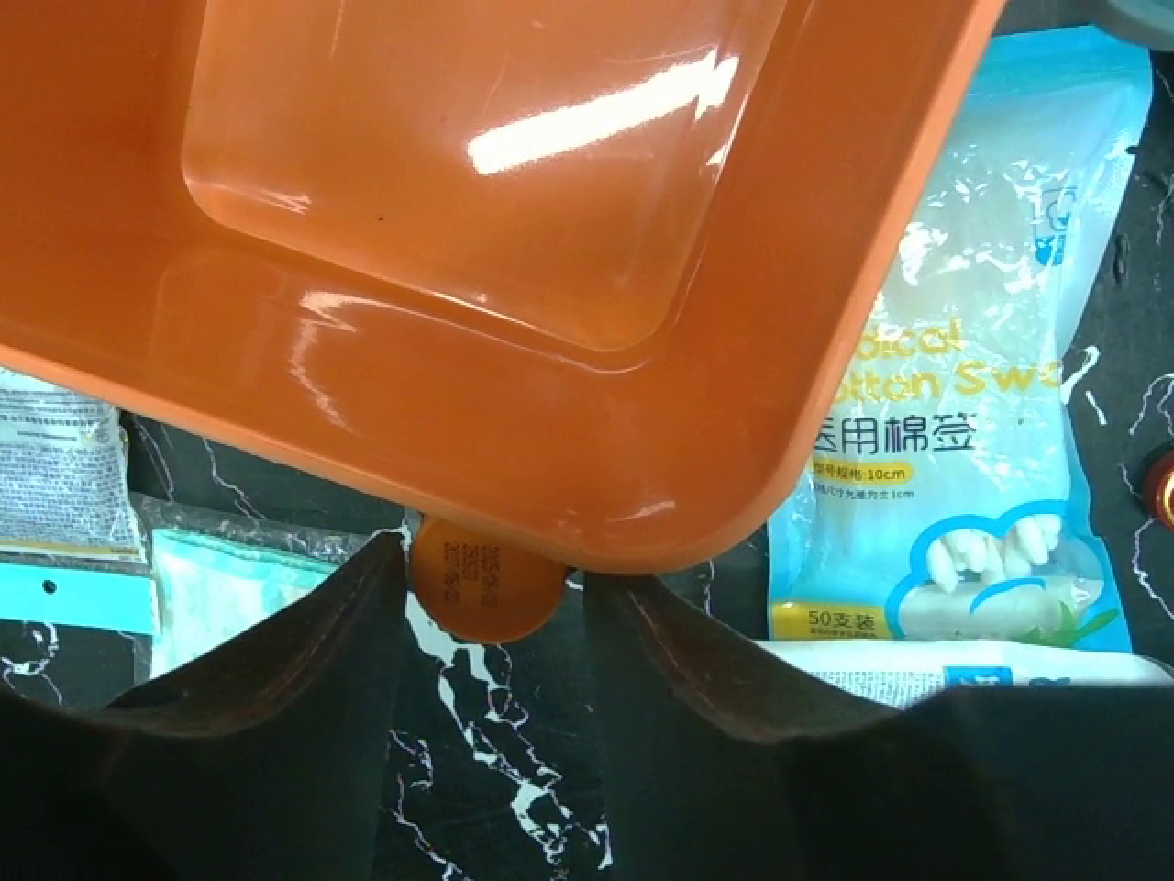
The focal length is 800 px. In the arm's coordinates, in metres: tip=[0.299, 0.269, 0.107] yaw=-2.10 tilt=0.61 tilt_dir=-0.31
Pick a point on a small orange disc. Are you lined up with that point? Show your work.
Small orange disc: at (487, 586)
Where the gripper would land if lowered straight down: (492, 550)
Error right in the image ≈ 0.001 m
Error up in the image ≈ -0.003 m
Image right, in the arm's axes = (cos(yaw), sin(yaw)) = (cos(-2.10), sin(-2.10)) = (-0.505, -0.863)
Image up, in the arm's axes = (-sin(yaw), cos(yaw)) = (0.863, -0.505)
Move = error right * image right + error up * image up = 0.001 * (-0.505, -0.863) + (-0.003) * (0.863, -0.505) = (-0.003, 0.001) m
Target = tip + move = (0.299, 0.269) + (-0.003, 0.001) = (0.296, 0.270) m
Length of the move = sqrt((-0.003)^2 + 0.001^2) = 0.003 m
Lined up (within 0.02 m)? 0.003 < 0.02, so yes
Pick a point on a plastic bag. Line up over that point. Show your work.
Plastic bag: at (936, 546)
Where the gripper would land if lowered straight down: (492, 550)
Error right in the image ≈ 0.109 m
Error up in the image ≈ -0.023 m
Image right, in the arm's axes = (cos(yaw), sin(yaw)) = (cos(-2.10), sin(-2.10)) = (-0.505, -0.863)
Image up, in the arm's axes = (-sin(yaw), cos(yaw)) = (0.863, -0.505)
Move = error right * image right + error up * image up = 0.109 * (-0.505, -0.863) + (-0.023) * (0.863, -0.505) = (-0.075, -0.082) m
Target = tip + move = (0.299, 0.269) + (-0.075, -0.082) = (0.224, 0.187) m
Length of the move = sqrt((-0.075)^2 + (-0.082)^2) = 0.111 m
Already lined up (within 0.02 m)? 0.111 >= 0.02, so no
